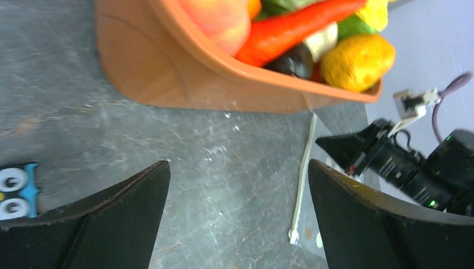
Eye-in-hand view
> Identify whether the orange-red tapered vegetable @ x=279, y=32 is left or right of the gripper in the image.
Right
> Identify whether the dimpled orange-yellow fruit @ x=356, y=64 is left or right of the gripper in the image.
Right
